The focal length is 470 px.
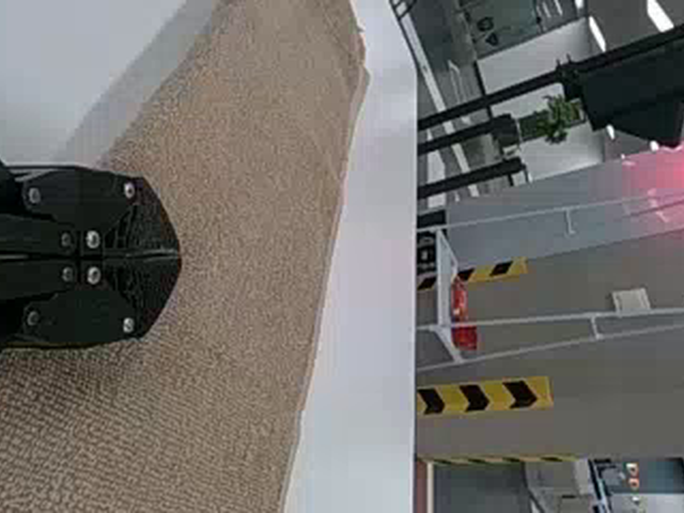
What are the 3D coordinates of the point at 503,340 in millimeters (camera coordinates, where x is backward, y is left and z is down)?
(-2047, -704, 369)

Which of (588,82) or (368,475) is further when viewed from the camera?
(588,82)

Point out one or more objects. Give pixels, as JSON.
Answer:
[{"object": "towel", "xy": [244, 214]}]

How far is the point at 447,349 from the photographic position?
2.108 meters

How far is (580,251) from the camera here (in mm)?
2180

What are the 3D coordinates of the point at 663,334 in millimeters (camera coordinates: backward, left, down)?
(-1766, -1209, 293)

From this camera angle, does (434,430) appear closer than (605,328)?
No

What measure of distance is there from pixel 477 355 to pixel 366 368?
5.908 feet

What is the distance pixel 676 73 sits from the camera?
1.701 m

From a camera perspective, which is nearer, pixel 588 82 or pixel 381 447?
pixel 381 447

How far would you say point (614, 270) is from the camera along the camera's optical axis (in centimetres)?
203.7

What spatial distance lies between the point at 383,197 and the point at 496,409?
5.830 feet

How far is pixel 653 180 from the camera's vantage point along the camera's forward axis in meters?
2.242

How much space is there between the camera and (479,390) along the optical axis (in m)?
2.000

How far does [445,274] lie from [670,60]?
3.758 feet

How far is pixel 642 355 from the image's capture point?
5.765 ft

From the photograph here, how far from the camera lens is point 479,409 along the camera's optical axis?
1999mm

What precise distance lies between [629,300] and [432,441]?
116.9 cm
